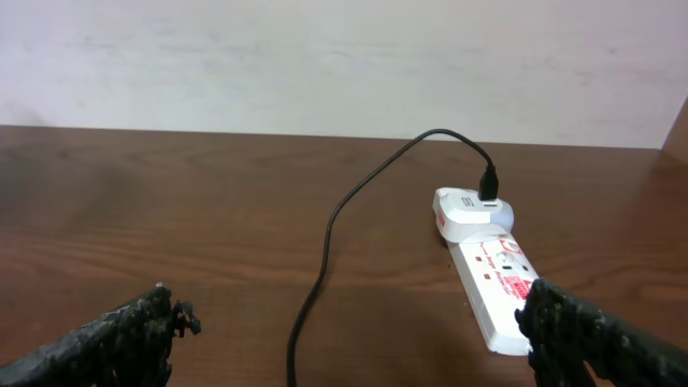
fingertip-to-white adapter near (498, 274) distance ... 258 mm
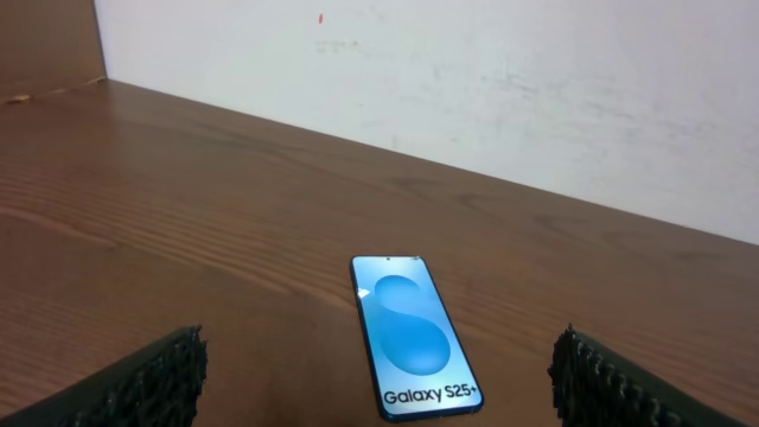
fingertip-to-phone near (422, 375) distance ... 198 mm
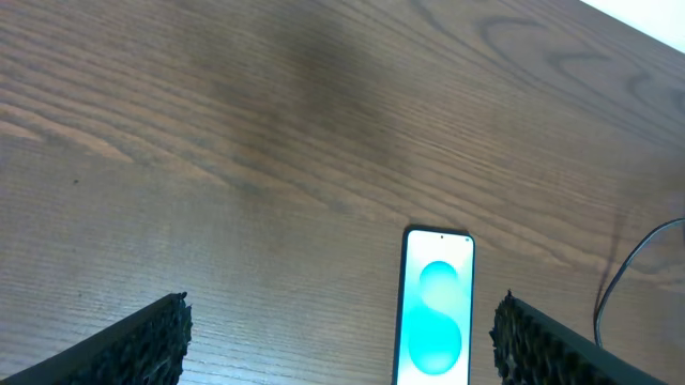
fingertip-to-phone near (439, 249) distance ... 253 mm
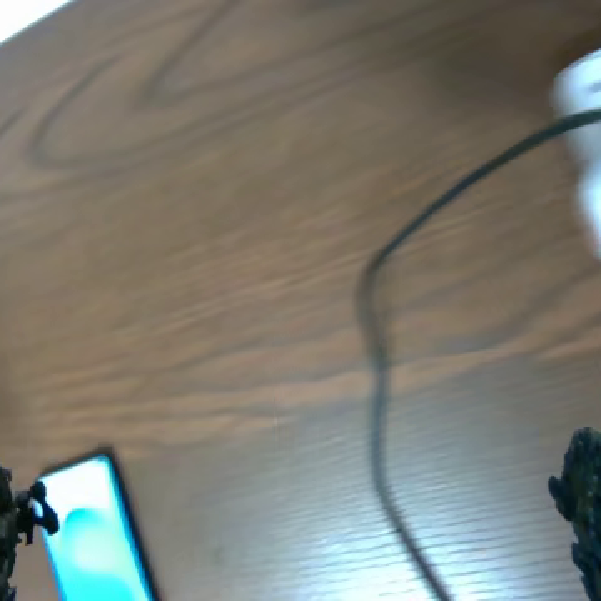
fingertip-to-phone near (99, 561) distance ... 336 mm
